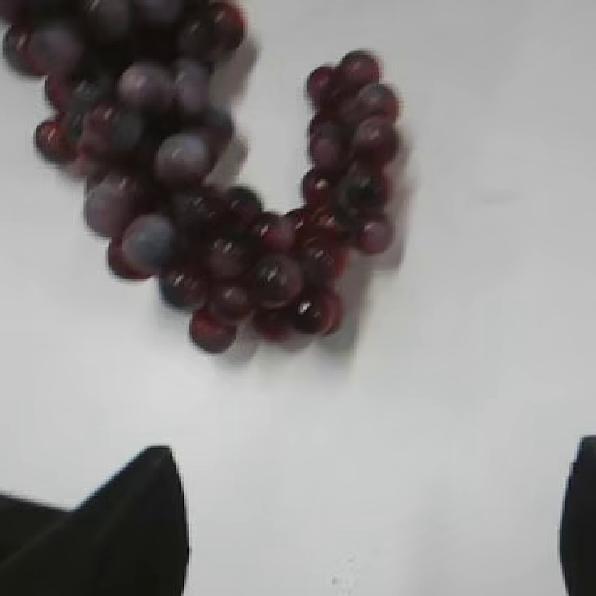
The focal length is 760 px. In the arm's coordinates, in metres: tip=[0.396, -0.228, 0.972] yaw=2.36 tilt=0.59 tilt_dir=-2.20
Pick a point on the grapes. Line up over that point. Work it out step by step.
Grapes: at (205, 205)
Where the gripper would land: (419, 481)
Gap right in the picture ~ -0.068 m
Gap up in the picture ~ 0.094 m
Picture right, in the arm's axes = (cos(yaw), sin(yaw)) = (cos(2.36), sin(2.36)) = (-0.710, 0.704)
Picture up, in the arm's axes = (-sin(yaw), cos(yaw)) = (-0.704, -0.710)
Move = gap right * picture right + gap up * picture up = -0.068 * (-0.710, 0.704) + 0.094 * (-0.704, -0.710) = (-0.018, -0.115) m
Goal = tip + move = (0.396, -0.228) + (-0.018, -0.115) = (0.378, -0.343) m
Length of the move = sqrt((-0.018)**2 + (-0.115)**2) = 0.116 m
Lined up before moving (within 0.02 m)? 0.116 >= 0.02, so no
